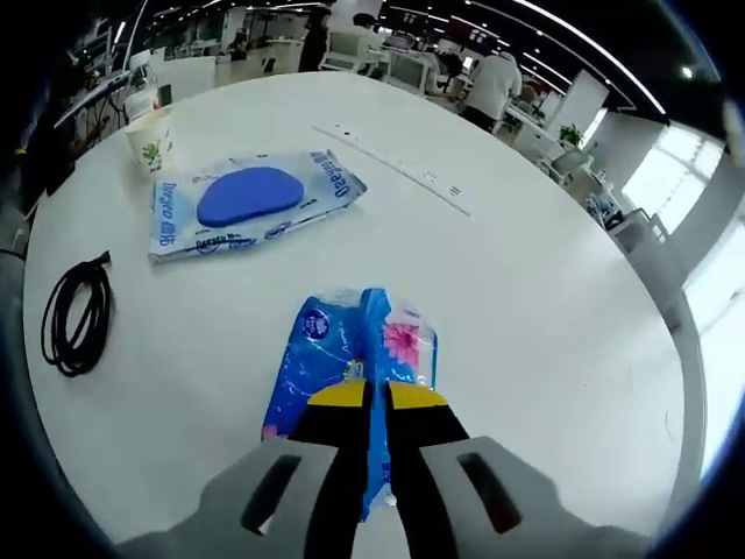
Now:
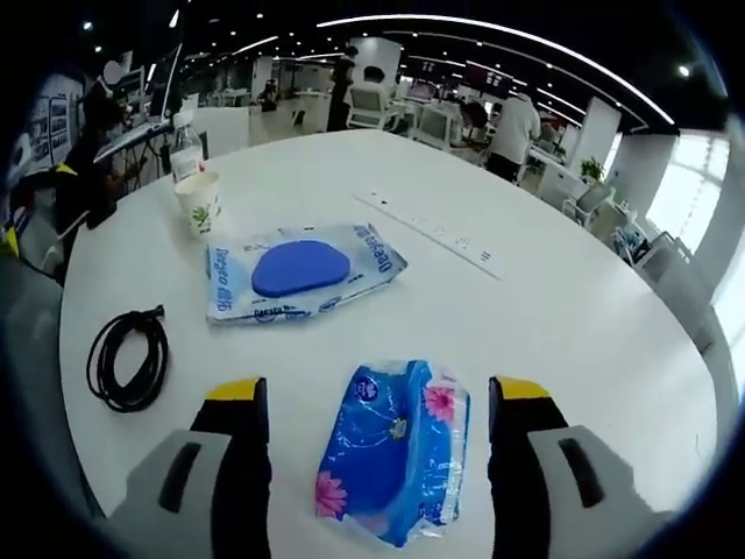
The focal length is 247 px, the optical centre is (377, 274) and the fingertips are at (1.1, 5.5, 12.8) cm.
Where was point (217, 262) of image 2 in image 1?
[162, 196]
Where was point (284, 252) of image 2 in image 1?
[234, 180]
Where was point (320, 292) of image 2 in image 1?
[269, 219]
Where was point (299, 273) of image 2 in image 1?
[248, 200]
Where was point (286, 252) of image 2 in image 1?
[236, 180]
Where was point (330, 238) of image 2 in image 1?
[284, 164]
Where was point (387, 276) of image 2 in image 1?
[343, 201]
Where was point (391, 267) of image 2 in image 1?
[349, 191]
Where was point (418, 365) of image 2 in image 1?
[374, 294]
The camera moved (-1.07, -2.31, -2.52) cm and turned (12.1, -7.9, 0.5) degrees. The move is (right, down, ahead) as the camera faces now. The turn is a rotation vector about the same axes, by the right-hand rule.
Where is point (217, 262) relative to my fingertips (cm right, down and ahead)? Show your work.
Match in image 1: (162, 196)
Lens distortion: too large to triangulate
Depth by eye ≈ 23.0 cm
Right of the camera ≈ -17.6 cm
Down from the camera ≈ -1.3 cm
From the fingertips = (right, down, depth) − fingertips = (-17.6, -1.3, 23.0) − (1.1, 5.5, 12.8) = (-18.7, -6.8, 10.2) cm
Is that point where the fingertips would close? no
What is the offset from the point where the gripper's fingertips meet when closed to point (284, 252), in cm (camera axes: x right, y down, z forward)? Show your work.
Match in image 1: (234, 180)
Lens distortion: too large to triangulate
Depth by eye ≈ 27.3 cm
Right of the camera ≈ -10.8 cm
Down from the camera ≈ -2.6 cm
From the fingertips = (right, down, depth) − fingertips = (-10.8, -2.6, 27.3) − (1.1, 5.5, 12.8) = (-11.9, -8.1, 14.5) cm
Is that point where the fingertips would close? no
